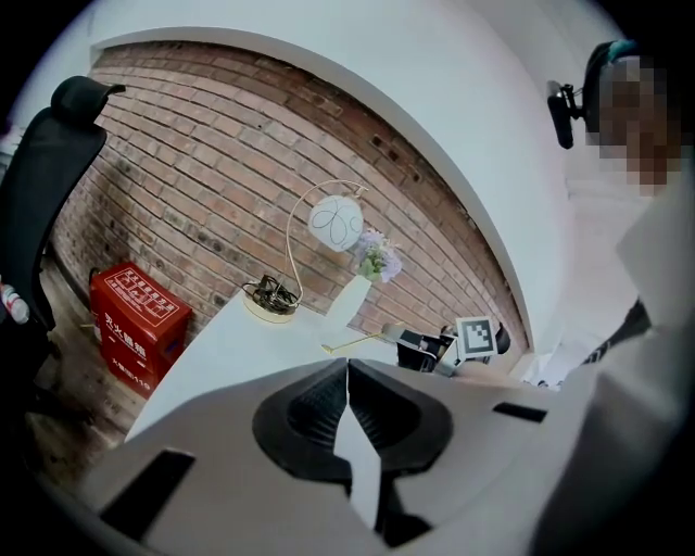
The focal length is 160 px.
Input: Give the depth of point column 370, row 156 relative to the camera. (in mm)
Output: 481
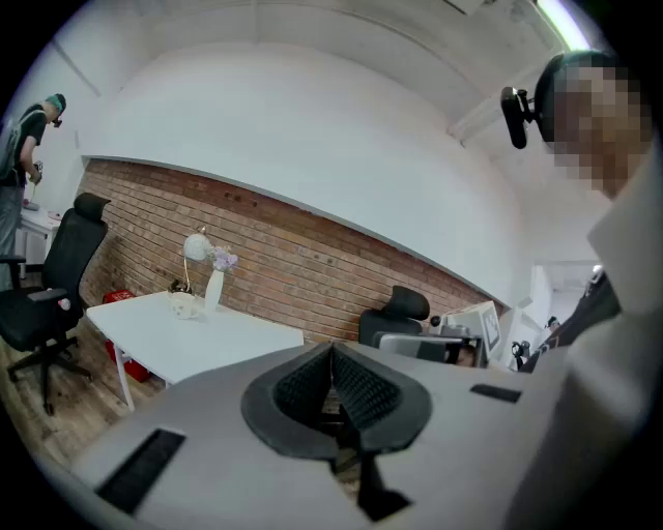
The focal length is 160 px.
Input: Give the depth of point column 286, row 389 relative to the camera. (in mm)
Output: 62
